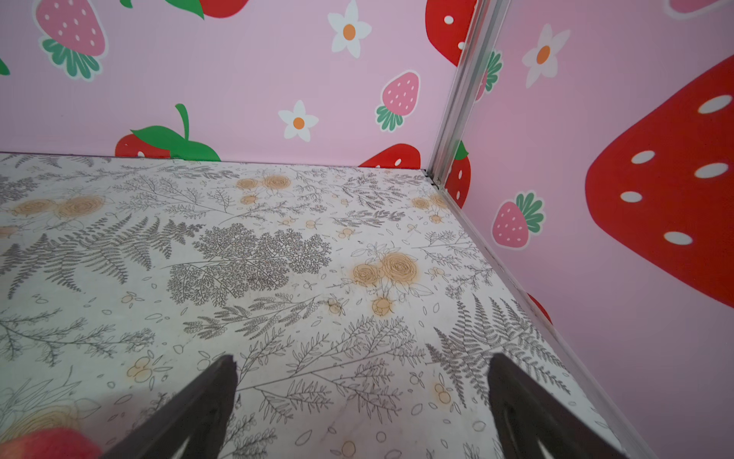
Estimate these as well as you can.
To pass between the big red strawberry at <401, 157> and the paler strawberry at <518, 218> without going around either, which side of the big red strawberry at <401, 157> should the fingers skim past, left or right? right
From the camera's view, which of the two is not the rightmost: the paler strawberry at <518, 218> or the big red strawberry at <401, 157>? the big red strawberry
